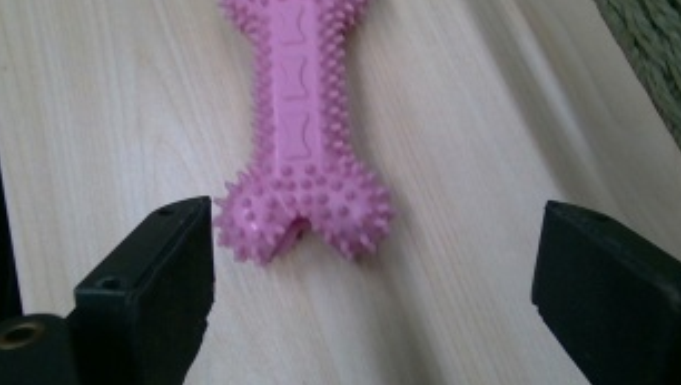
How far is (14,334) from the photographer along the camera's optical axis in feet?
0.207

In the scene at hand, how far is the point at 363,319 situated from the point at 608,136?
0.354 ft

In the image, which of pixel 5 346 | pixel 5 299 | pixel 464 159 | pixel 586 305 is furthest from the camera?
pixel 5 299

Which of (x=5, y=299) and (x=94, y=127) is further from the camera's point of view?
(x=5, y=299)

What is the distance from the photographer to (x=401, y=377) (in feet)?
0.527

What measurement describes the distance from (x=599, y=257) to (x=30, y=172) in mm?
205

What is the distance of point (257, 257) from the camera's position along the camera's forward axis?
0.152 m

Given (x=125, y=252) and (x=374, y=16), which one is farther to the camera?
(x=374, y=16)

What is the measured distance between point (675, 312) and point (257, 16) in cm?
15.2

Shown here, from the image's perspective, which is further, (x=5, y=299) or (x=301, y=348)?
(x=5, y=299)

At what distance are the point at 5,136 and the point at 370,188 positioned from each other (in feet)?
0.525

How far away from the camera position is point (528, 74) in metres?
0.183

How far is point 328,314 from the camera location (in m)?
0.168

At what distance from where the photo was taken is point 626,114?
0.175 m

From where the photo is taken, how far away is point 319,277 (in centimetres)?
17.2

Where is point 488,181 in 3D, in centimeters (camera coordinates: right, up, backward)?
(5.3, 0.4, -17.4)

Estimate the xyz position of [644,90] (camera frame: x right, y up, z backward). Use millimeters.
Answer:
(109, 37, -176)

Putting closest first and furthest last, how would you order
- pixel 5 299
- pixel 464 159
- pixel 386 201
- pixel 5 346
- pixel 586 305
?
pixel 5 346, pixel 586 305, pixel 386 201, pixel 464 159, pixel 5 299

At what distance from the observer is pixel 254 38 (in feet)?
0.569

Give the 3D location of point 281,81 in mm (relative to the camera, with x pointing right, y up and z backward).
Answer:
(-20, 37, -162)

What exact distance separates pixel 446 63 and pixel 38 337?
0.164m

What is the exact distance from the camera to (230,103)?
192 millimetres

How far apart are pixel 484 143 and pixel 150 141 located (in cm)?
12.9
